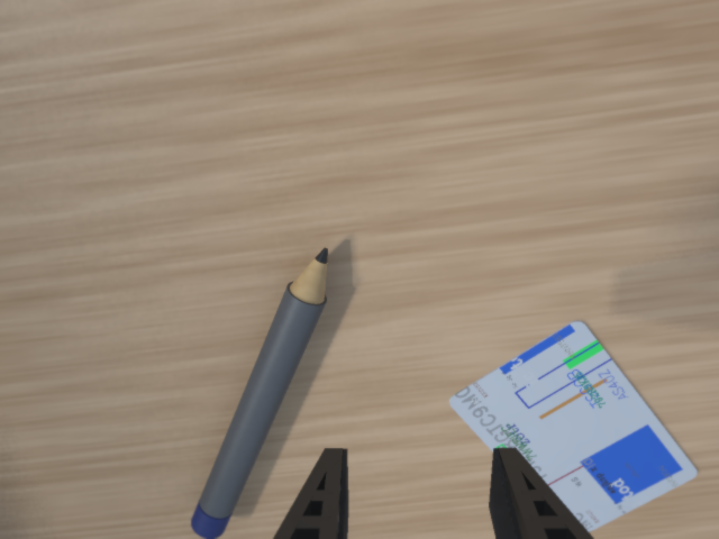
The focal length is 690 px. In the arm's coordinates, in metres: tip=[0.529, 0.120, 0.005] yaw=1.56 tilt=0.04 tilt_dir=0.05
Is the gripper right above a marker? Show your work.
Marker: pixel (262, 398)
Going straight down, the gripper lands at: (401, 287)
Error right in the picture ≈ -0.046 m
Error up in the picture ≈ -0.033 m
Picture right, in the arm's axes = (cos(yaw), sin(yaw)) = (cos(1.56), sin(1.56)) = (0.011, 1.000)
Picture up, in the arm's axes = (-sin(yaw), cos(yaw)) = (-1.000, 0.011)
Move = error right · picture right + error up · picture up = -0.046 · (0.011, 1.000) + (-0.033) · (-1.000, 0.011) = (0.032, -0.046) m
Goal = tip + move = (0.529, 0.120) + (0.032, -0.046) = (0.561, 0.074) m
Length of the move = √(0.032² + (-0.046)²) = 0.056 m
Lined up (within 0.02 m)? 0.056 ≥ 0.02, so no
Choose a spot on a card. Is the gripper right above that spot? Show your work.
Card: pixel (576, 426)
Going straight down, the gripper lands at: (401, 287)
Error right in the picture ≈ 0.064 m
Error up in the picture ≈ -0.056 m
Picture right, in the arm's axes = (cos(yaw), sin(yaw)) = (cos(1.56), sin(1.56)) = (0.011, 1.000)
Picture up, in the arm's axes = (-sin(yaw), cos(yaw)) = (-1.000, 0.011)
Move = error right · picture right + error up · picture up = 0.064 · (0.011, 1.000) + (-0.056) · (-1.000, 0.011) = (0.057, 0.063) m
Goal = tip + move = (0.529, 0.120) + (0.057, 0.063) = (0.586, 0.183) m
Length of the move = √(0.057² + 0.063²) = 0.085 m
Lined up (within 0.02 m)? 0.085 ≥ 0.02, so no
